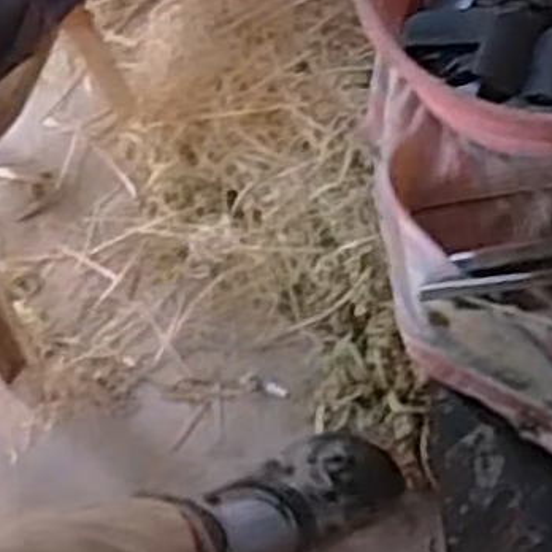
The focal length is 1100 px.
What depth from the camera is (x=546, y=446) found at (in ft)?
2.51

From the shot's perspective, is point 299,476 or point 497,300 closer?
point 497,300

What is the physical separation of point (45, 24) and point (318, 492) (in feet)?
1.91

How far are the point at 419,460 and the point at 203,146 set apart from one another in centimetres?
51.4

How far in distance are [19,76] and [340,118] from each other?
1.298 ft

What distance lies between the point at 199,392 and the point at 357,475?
0.31m

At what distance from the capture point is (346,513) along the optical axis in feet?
3.88

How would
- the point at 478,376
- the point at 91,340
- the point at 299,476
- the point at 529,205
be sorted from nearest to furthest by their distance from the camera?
the point at 478,376, the point at 529,205, the point at 299,476, the point at 91,340

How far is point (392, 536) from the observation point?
1.27m

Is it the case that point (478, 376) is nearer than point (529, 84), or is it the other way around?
point (478, 376)

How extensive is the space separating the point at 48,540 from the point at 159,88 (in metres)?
0.96

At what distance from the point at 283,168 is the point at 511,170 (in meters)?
0.57

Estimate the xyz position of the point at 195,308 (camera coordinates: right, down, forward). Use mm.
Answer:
(-106, 42, 1496)

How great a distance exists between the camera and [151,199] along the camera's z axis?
61.86 inches

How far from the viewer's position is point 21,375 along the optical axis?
1.47m

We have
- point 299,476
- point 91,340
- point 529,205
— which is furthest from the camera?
point 91,340

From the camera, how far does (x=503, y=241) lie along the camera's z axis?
2.872 ft

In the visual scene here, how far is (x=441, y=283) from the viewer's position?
841mm

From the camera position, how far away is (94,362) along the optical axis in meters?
1.47

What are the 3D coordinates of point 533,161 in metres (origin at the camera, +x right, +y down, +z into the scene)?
(0.217, -0.096, 0.904)

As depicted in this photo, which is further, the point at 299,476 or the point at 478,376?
the point at 299,476

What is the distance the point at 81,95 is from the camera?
1.77 metres

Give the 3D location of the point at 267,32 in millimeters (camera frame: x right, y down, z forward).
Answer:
(-12, -315, 1411)
